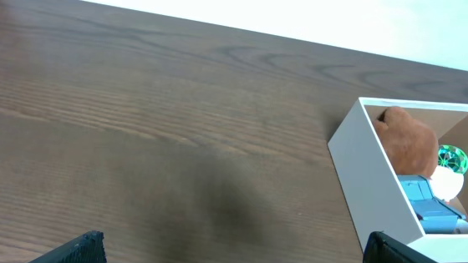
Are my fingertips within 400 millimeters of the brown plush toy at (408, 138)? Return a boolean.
True
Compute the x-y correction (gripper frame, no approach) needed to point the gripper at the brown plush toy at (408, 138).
Right: 220 millimeters; down: 61 millimeters
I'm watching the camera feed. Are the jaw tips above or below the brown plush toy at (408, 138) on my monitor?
Below
